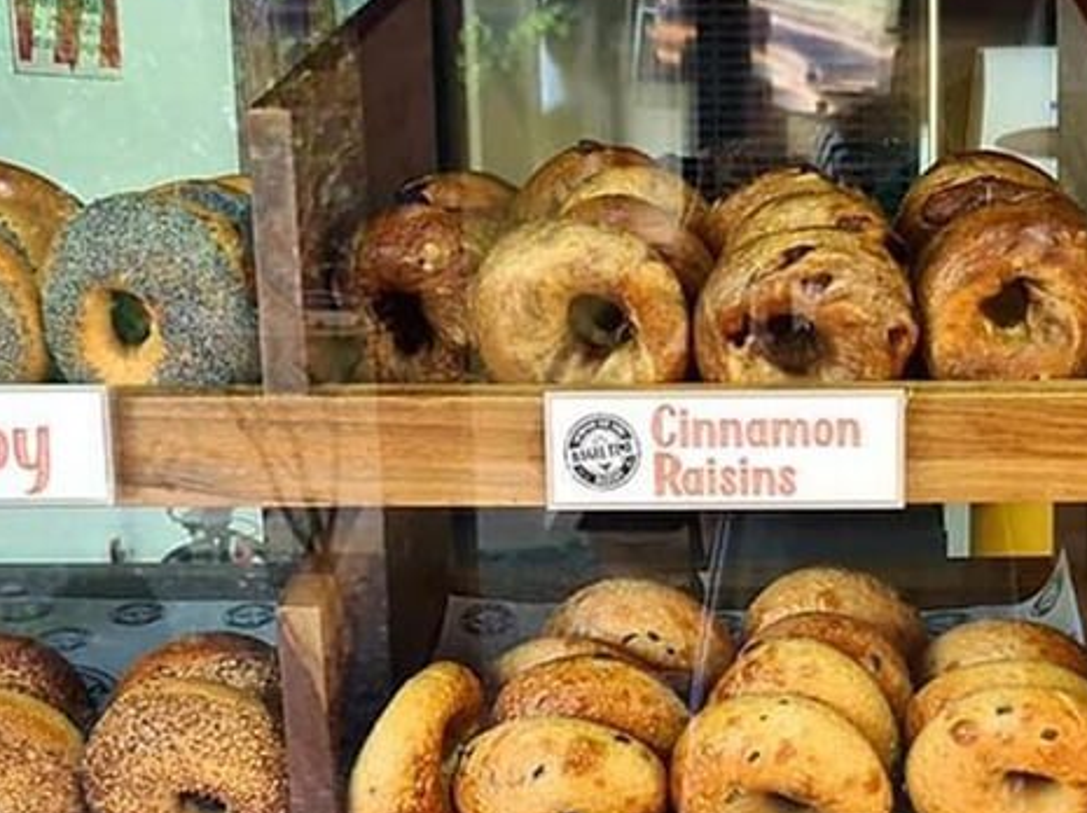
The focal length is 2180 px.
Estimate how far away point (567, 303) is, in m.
1.267
